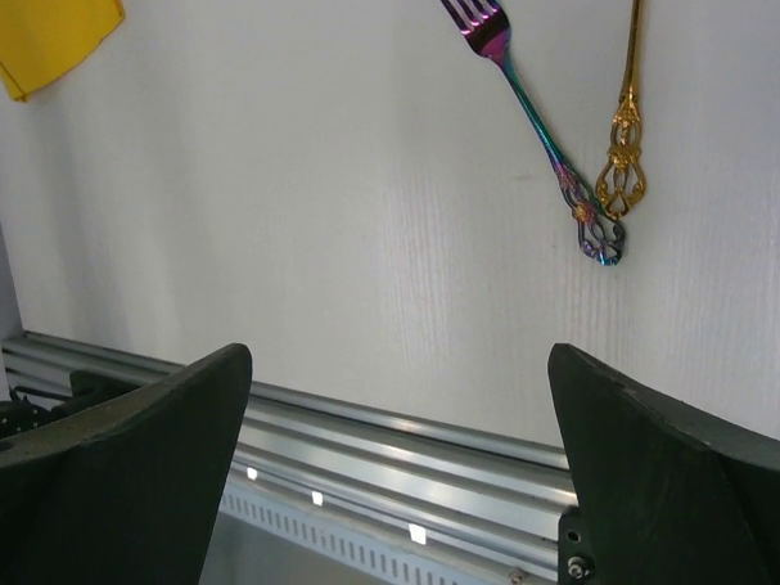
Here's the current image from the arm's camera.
How much left-right adjustment before the fingers are lined up with the iridescent utensil handle at 600,234?
1: 0.11 metres left
2: 0.11 metres right
2
Work out how far left or right the fork at 481,18 is from the claw.
1: 0.04 metres left
2: 0.04 metres right
2
how far forward must the claw go to be level with the iridescent utensil handle at 600,234
1: 0.06 metres
2: 0.12 metres
2
How much more forward travel do the fingers need to be level with the fork at 481,18?
1: 0.22 metres
2: 0.47 metres
1
